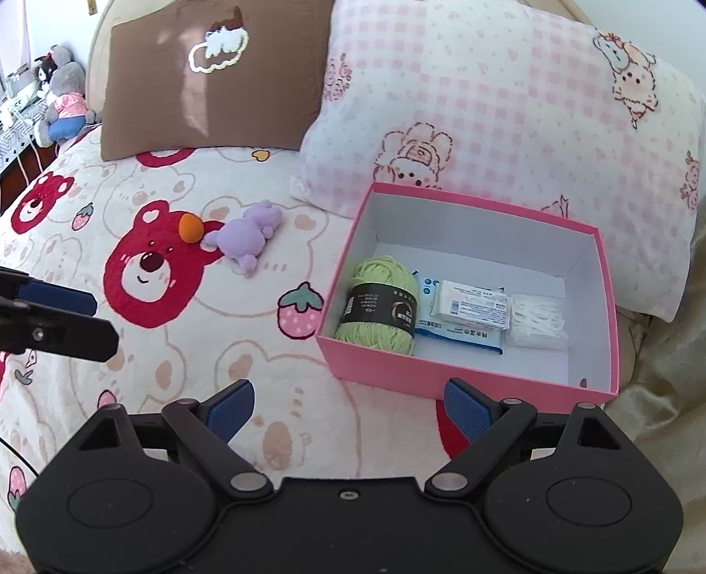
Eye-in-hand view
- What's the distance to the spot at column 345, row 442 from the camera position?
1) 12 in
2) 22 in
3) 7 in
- 1
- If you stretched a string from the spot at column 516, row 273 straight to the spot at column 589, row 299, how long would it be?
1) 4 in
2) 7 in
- 1
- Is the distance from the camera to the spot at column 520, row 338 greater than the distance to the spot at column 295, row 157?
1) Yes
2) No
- 2
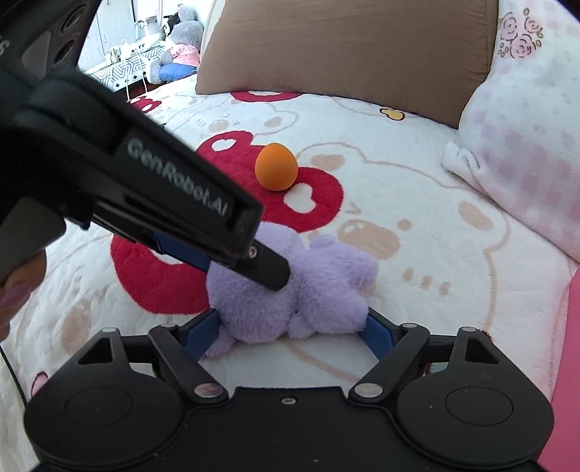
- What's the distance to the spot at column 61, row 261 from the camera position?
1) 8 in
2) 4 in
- 1
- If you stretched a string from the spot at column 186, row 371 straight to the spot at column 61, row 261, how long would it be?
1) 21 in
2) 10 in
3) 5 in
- 2
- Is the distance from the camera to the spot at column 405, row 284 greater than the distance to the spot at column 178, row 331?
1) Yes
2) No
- 1
